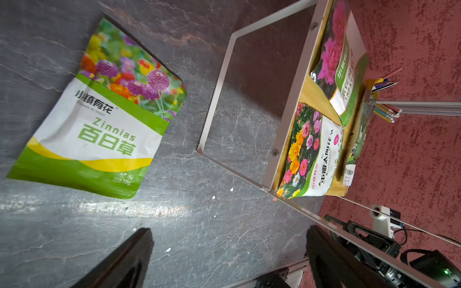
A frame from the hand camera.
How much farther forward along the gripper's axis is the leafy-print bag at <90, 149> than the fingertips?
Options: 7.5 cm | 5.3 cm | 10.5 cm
10.5 cm
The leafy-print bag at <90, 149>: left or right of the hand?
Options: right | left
left
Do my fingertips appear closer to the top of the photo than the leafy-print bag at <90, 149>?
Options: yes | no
no
